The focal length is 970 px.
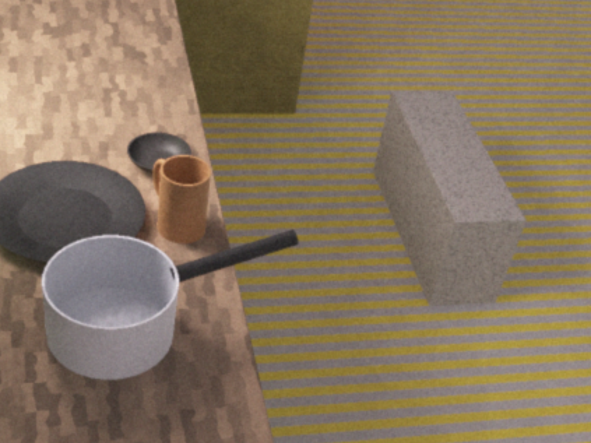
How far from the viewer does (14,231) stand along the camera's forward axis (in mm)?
1392

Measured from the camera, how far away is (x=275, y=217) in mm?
2812

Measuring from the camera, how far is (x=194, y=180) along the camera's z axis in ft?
4.73

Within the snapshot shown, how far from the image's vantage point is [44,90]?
5.545ft

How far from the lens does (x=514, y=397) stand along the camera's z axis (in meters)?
2.40

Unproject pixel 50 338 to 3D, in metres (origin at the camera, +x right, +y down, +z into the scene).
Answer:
(-0.309, 0.148, 1.220)

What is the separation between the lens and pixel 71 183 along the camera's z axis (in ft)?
4.90

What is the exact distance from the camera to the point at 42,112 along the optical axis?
1.64 meters

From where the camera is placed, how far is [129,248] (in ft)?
4.24

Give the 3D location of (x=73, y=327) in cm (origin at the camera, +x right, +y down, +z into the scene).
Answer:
(-26.8, 12.8, 116.4)

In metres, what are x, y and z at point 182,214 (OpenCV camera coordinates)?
(-0.163, -0.010, 1.396)

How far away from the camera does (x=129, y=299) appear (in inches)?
52.11
